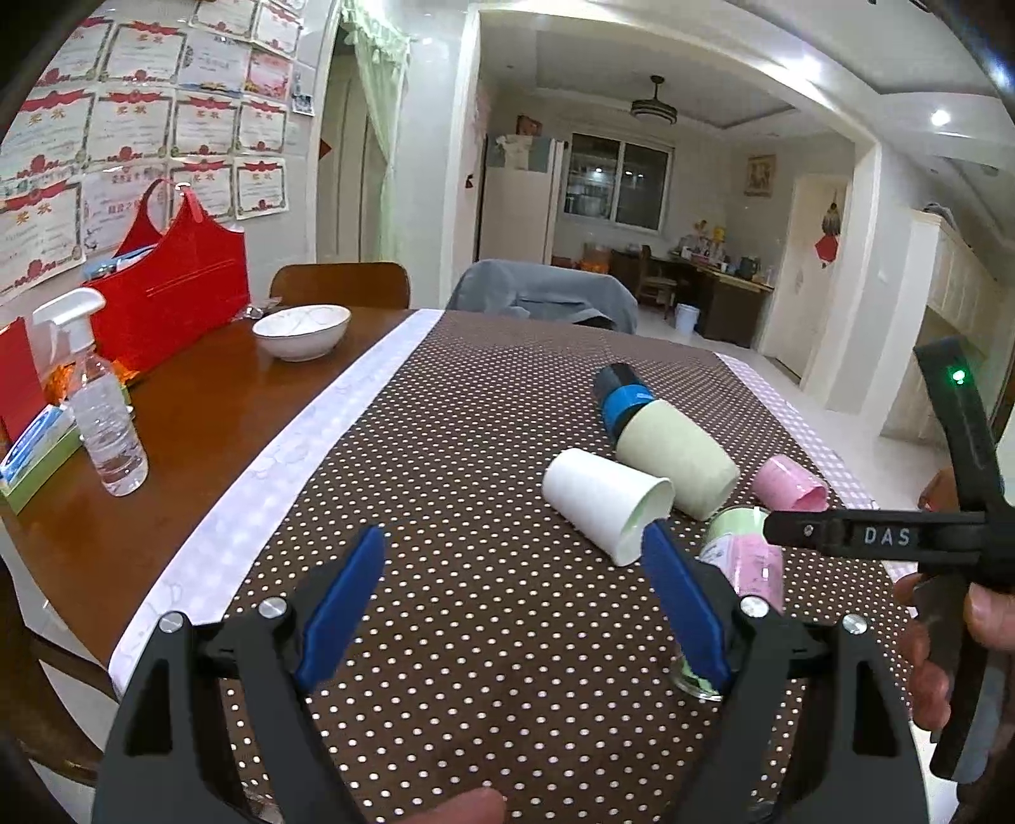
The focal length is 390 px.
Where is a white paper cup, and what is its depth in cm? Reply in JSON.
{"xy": [606, 498], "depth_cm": 26.6}
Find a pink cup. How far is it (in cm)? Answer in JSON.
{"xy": [790, 485], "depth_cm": 30.5}
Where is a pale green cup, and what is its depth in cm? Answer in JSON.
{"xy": [676, 457], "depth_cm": 31.6}
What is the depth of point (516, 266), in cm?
101.7
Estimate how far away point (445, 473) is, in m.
0.358
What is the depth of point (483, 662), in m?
0.203
